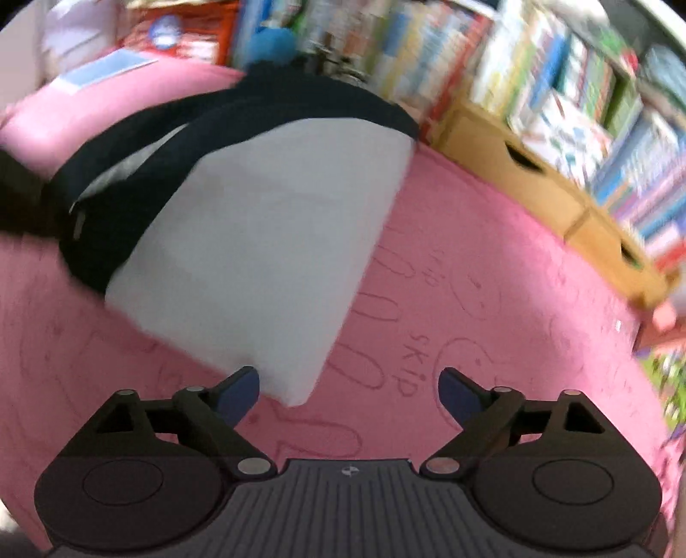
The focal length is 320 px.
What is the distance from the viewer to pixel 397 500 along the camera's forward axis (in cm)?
4.6

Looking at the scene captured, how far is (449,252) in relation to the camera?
0.881 feet

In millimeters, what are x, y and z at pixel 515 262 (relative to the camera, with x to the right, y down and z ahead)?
(172, -32, 299)

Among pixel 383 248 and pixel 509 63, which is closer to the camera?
pixel 383 248

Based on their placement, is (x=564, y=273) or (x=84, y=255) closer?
(x=84, y=255)

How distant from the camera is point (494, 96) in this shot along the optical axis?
1.191 ft

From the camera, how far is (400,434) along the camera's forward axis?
16.4 centimetres

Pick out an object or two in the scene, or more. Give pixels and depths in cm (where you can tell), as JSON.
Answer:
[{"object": "bookshelf", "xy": [558, 107], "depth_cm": 28.3}, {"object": "garment", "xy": [257, 241]}]

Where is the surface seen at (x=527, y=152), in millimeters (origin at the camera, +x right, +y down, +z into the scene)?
(230, -183, 340)

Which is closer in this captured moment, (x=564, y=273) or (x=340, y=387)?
(x=340, y=387)

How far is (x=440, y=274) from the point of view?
248mm

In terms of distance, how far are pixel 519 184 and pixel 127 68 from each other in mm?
627

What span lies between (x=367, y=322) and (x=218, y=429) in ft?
0.46

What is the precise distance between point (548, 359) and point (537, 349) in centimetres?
1.6

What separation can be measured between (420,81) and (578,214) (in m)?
0.29

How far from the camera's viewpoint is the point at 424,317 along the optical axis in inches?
8.55

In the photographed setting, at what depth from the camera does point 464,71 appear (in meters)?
0.32

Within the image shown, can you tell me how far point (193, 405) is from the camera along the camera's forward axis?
76mm
